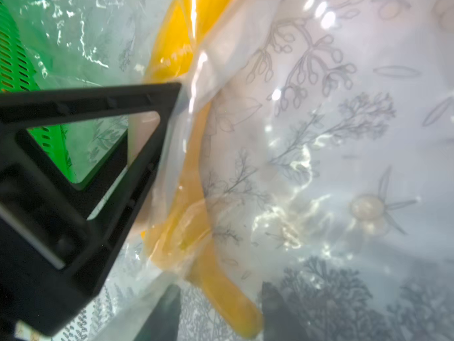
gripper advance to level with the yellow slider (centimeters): 2.9
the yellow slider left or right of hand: left
